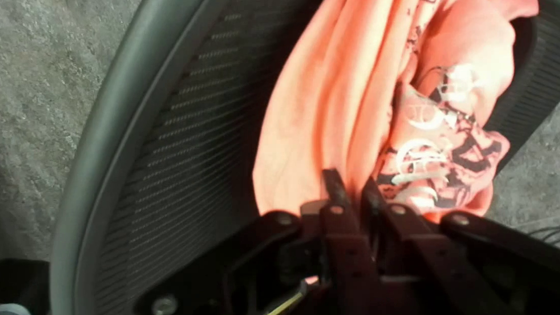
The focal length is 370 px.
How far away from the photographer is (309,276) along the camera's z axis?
0.425 ft

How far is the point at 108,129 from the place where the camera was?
0.17 m

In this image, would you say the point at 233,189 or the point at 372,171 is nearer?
the point at 372,171

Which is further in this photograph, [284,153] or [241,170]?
[241,170]

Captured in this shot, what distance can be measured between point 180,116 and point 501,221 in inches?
59.07

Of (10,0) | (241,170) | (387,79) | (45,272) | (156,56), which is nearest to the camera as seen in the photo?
(156,56)

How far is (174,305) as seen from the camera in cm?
8.6

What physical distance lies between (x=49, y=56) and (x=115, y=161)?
1339mm

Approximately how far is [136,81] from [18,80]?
4.894 ft

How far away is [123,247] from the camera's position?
0.23 m

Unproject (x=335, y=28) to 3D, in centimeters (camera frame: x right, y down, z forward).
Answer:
(2.7, -6.2, 17.7)

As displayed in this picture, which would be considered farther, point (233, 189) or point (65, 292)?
point (233, 189)

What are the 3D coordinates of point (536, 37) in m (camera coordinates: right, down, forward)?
(0.398, -0.186, 0.578)

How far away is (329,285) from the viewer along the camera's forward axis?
0.09 meters

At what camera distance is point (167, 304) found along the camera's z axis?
3.38 inches

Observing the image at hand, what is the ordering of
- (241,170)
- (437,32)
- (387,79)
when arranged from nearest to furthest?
(387,79) < (437,32) < (241,170)

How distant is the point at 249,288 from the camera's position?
0.340 ft

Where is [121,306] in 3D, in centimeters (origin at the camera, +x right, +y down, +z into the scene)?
(-11.3, 10.6, 26.7)

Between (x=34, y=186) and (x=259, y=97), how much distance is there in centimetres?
175.6

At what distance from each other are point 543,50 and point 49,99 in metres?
1.48

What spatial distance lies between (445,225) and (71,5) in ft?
4.40

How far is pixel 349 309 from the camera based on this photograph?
7.6 cm

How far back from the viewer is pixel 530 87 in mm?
648
